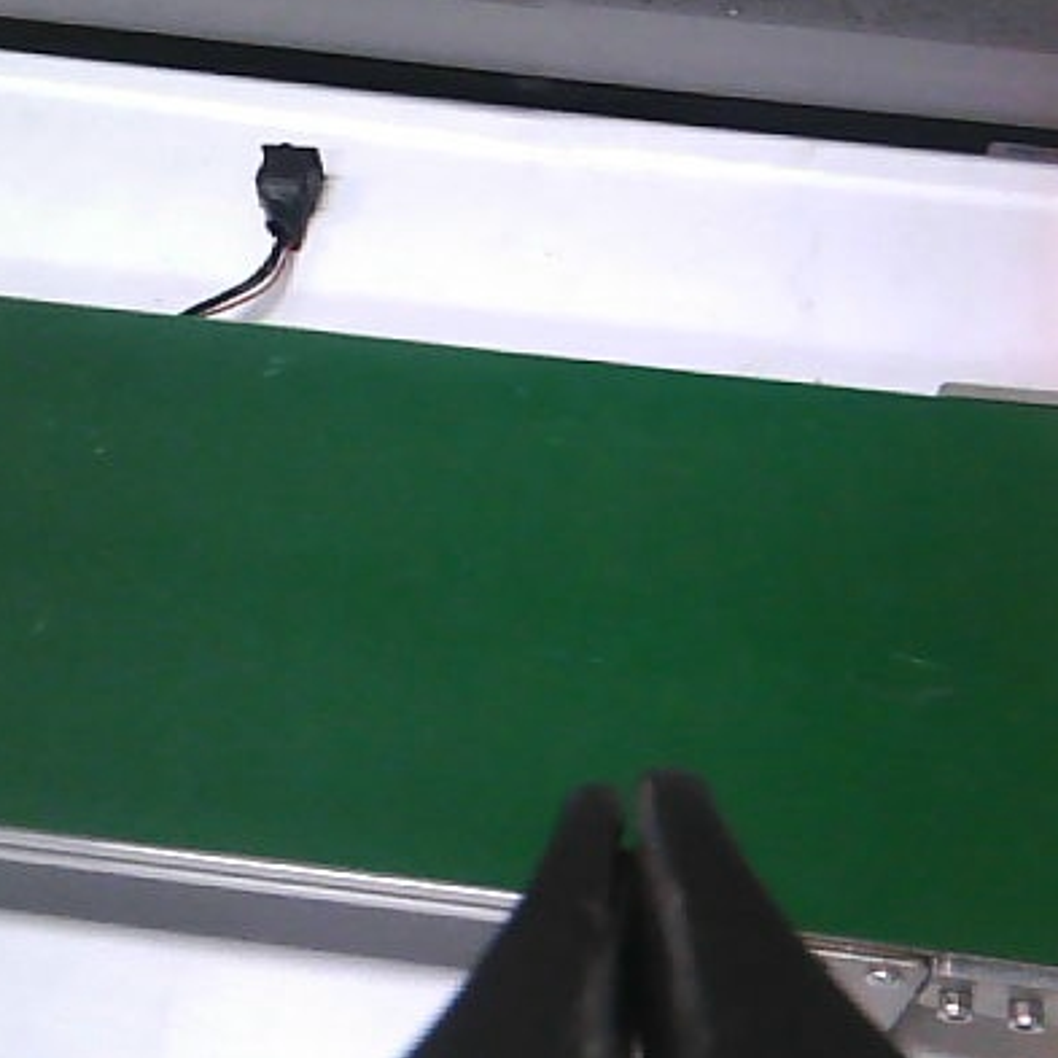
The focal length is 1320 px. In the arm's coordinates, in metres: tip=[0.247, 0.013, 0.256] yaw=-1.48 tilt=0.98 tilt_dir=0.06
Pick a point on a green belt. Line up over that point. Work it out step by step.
Green belt: at (496, 609)
Spot straight below the gripper: below the picture
Gap right in the picture ~ -0.029 m
Gap up in the picture ~ 0.129 m
Picture right, in the arm's axes = (cos(yaw), sin(yaw)) = (cos(-1.48), sin(-1.48)) = (0.091, -0.996)
Picture up, in the arm's axes = (-sin(yaw), cos(yaw)) = (0.996, 0.091)
Move = gap right * picture right + gap up * picture up = -0.029 * (0.091, -0.996) + 0.129 * (0.996, 0.091) = (0.126, 0.041) m
Target = tip + move = (0.247, 0.013) + (0.126, 0.041) = (0.373, 0.054) m
Distance to move = sqrt(0.126**2 + 0.041**2) = 0.133 m
Lined up before moving (within 0.02 m)? 0.133 >= 0.02, so no
